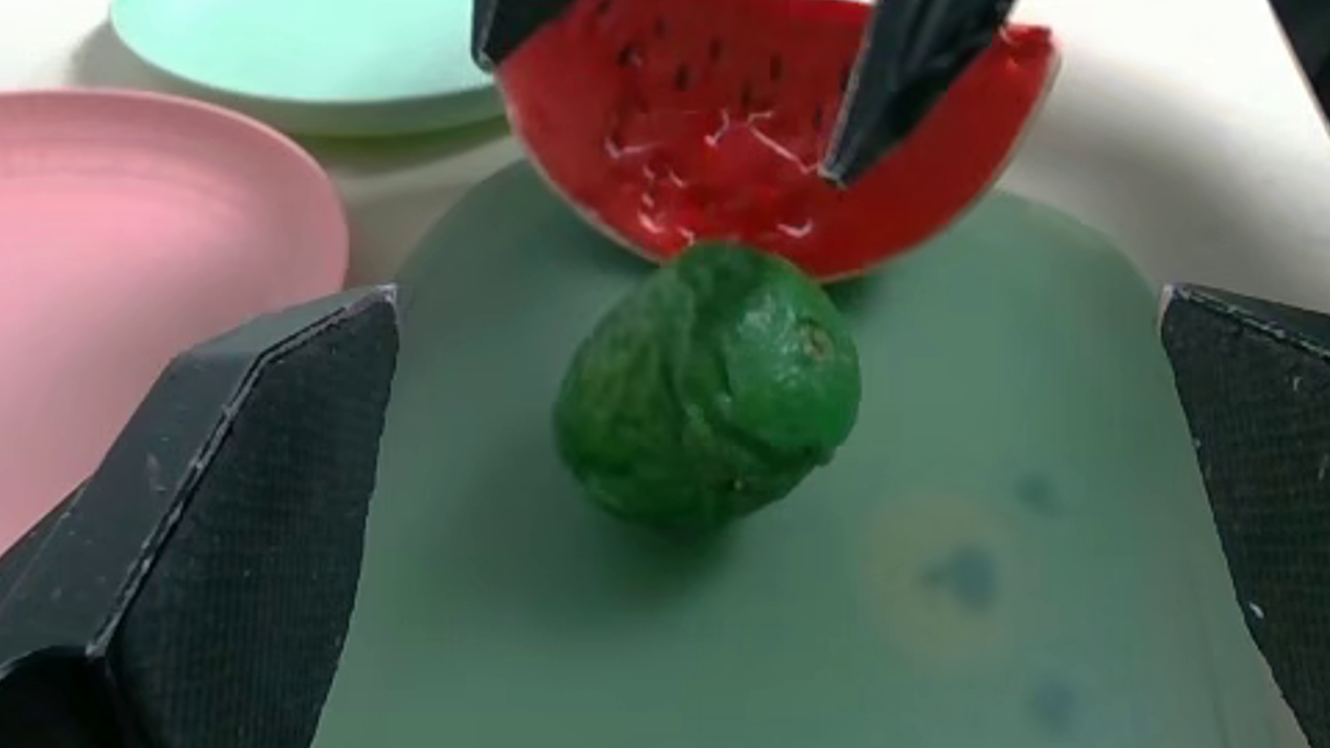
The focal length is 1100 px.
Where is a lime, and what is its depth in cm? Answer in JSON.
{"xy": [710, 386], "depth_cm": 19.7}
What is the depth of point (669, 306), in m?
0.207
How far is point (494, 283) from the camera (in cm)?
31.0
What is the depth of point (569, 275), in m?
0.317
